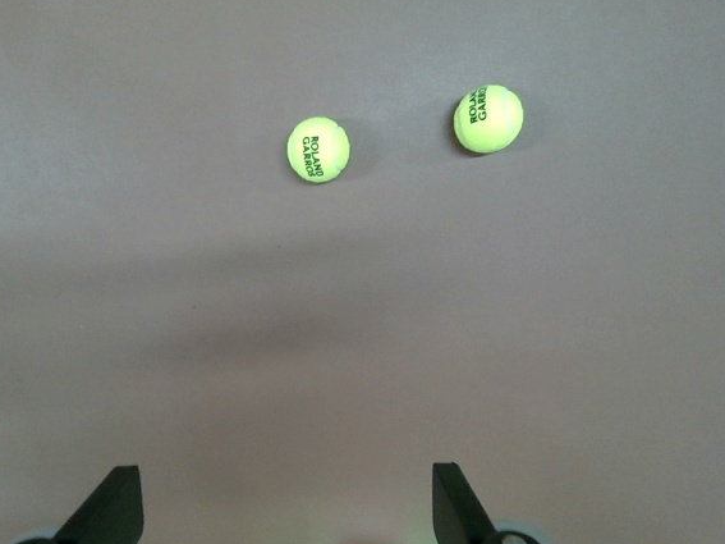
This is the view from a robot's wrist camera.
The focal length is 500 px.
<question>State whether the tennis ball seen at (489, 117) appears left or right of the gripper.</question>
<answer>Right.</answer>
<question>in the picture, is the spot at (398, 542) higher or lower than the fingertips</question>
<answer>Lower.</answer>
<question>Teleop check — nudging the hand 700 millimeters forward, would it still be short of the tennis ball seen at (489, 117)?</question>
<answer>No.</answer>
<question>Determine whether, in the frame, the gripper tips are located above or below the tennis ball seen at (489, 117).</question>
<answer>Below.</answer>
